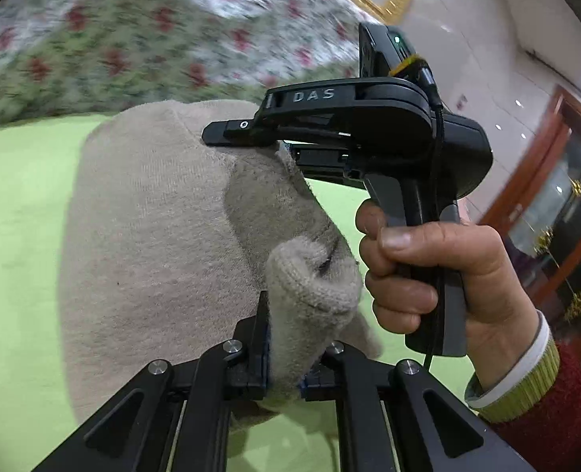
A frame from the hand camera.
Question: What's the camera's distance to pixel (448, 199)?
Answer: About 120 millimetres

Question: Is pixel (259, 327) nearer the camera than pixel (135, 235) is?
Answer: Yes

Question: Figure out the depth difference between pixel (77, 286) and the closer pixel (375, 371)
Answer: About 47 millimetres

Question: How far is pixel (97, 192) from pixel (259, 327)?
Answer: About 166 millimetres

